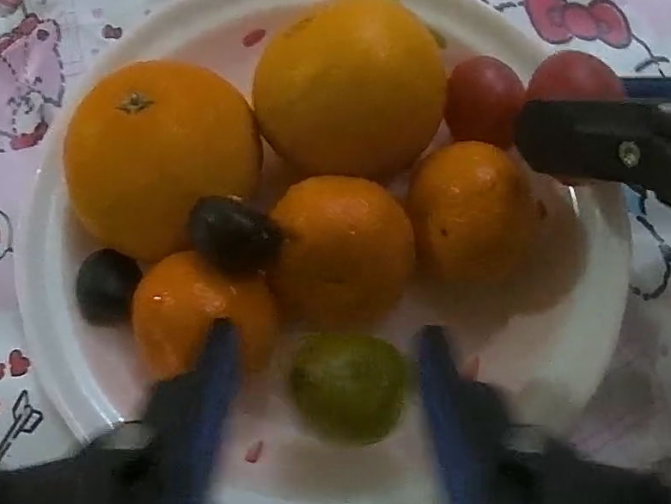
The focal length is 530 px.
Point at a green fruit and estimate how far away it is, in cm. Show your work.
Pixel: (348, 388)
Opposite edges: (289, 365), (405, 408)
Span in the image = √((405 − 289)² + (408 − 365)²) = 124 px
Real span ≈ 3.4 cm
Distance from the camera = focal length × real span / span in the image = 530 × 3.4 / 124 = 14.5 cm
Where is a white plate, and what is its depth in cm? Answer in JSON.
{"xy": [571, 375], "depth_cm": 13.5}
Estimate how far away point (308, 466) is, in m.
0.14
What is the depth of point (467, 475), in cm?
7.2
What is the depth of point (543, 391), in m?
0.14
